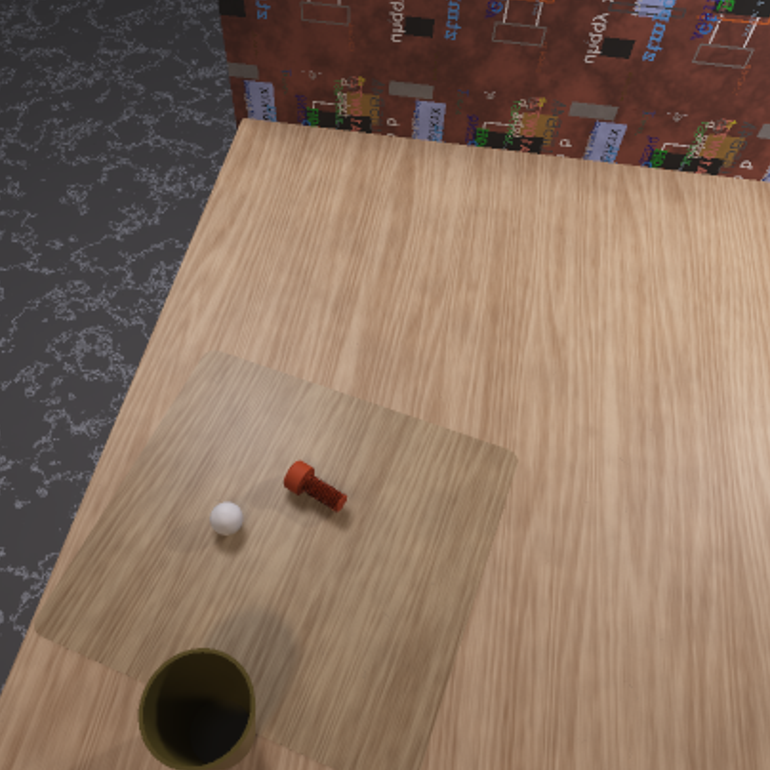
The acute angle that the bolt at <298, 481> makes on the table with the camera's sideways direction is 32 deg.
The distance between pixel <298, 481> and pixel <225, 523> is 3.1 inches.
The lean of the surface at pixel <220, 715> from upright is 90 deg.
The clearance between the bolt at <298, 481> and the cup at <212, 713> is 7.2 inches.
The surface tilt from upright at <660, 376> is 90 deg.
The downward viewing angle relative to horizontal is 56 deg.
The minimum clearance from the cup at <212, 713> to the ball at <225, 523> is 5.5 inches.
